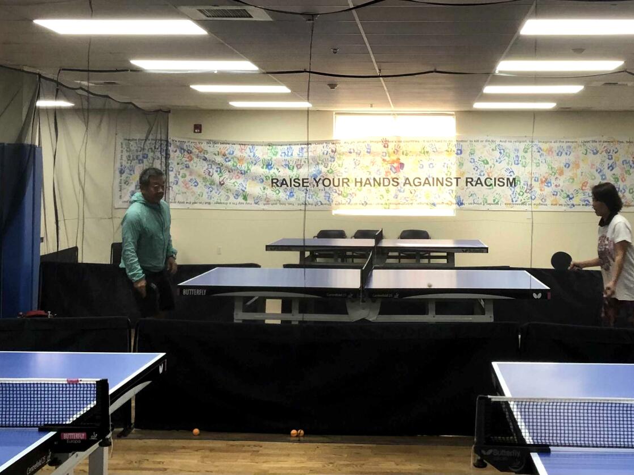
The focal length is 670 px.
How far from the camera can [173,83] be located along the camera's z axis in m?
5.97

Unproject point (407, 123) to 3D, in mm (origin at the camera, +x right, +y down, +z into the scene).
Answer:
(834, -1050, 6095)

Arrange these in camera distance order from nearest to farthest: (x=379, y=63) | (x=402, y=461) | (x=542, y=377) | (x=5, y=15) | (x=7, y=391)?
(x=7, y=391)
(x=542, y=377)
(x=402, y=461)
(x=5, y=15)
(x=379, y=63)

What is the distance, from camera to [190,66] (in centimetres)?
566

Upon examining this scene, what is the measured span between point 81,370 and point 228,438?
1.39 metres

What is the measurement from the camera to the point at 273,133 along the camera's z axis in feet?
20.0

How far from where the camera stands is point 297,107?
6.22 meters

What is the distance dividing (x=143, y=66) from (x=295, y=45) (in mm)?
1529

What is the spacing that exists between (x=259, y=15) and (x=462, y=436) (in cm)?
270

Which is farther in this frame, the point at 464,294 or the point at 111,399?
the point at 464,294

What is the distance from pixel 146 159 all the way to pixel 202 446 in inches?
122

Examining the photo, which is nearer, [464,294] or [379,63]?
[464,294]

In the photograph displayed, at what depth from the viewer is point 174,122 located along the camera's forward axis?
6155mm

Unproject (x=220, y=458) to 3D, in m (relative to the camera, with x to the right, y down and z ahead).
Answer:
(-0.49, 1.13, 3.41)

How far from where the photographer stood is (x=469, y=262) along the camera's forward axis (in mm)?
6433

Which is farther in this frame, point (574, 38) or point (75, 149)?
point (75, 149)

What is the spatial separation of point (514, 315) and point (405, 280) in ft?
3.87

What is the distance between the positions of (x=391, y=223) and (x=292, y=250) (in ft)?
3.52

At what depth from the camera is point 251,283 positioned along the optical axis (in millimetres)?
4543

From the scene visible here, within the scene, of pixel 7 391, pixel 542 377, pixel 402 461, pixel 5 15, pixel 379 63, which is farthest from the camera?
pixel 379 63

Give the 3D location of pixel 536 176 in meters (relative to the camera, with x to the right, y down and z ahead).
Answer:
(1.84, -0.51, 5.57)

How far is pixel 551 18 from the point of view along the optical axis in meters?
4.05

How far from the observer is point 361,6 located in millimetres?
3771
